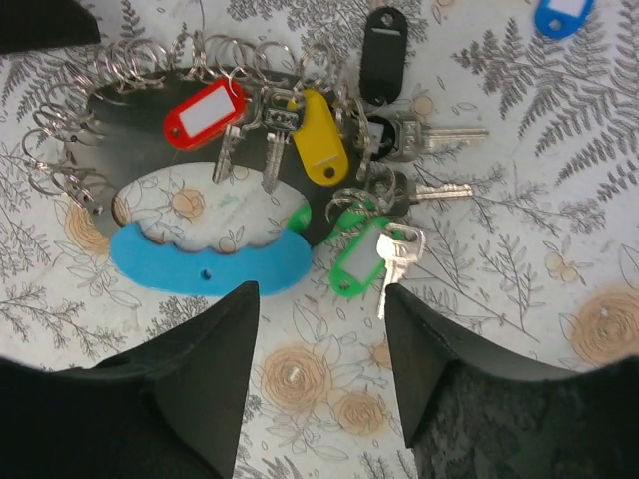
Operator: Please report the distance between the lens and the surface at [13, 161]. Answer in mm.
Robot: 225mm or so.
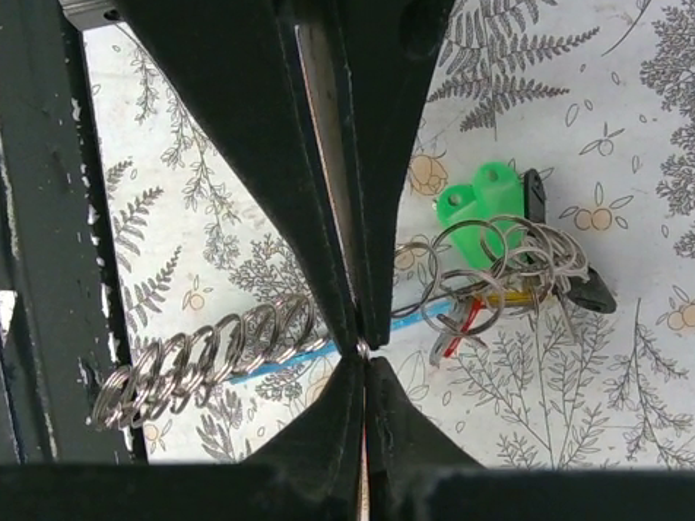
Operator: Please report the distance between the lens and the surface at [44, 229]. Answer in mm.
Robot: 286mm or so.
